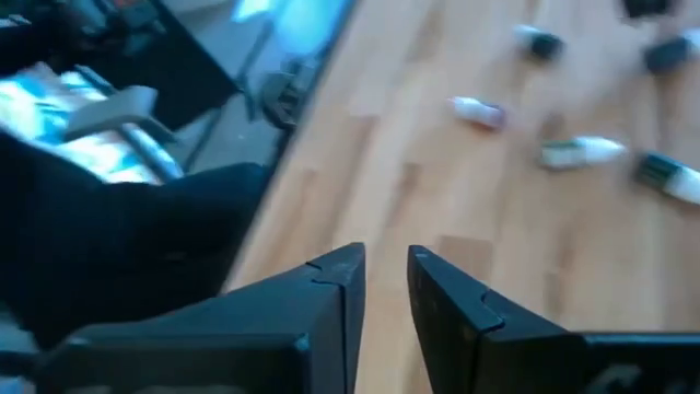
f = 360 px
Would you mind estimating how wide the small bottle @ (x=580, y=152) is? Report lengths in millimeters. Around 21 millimeters
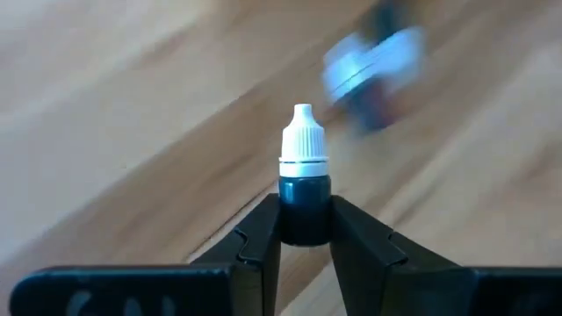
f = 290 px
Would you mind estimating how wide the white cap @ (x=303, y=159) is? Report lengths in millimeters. Around 15 millimeters
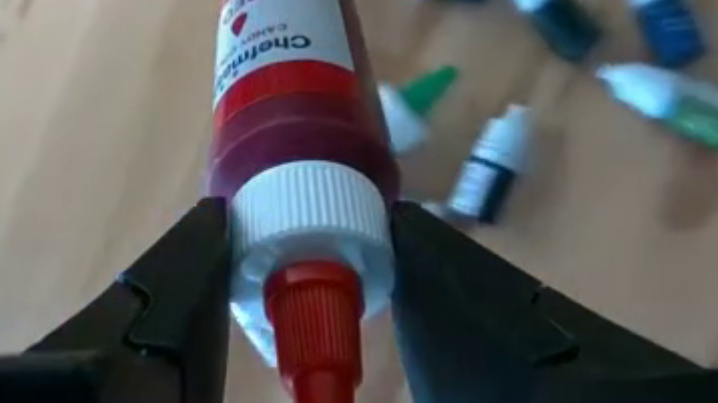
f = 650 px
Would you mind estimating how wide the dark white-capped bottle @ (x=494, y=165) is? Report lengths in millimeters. Around 18 millimeters
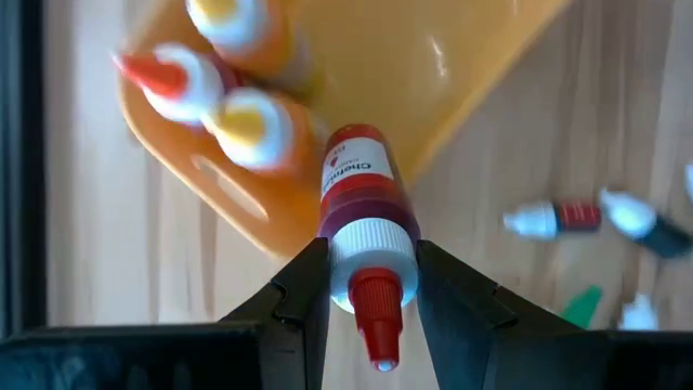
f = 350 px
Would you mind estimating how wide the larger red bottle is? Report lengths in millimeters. Around 23 millimeters
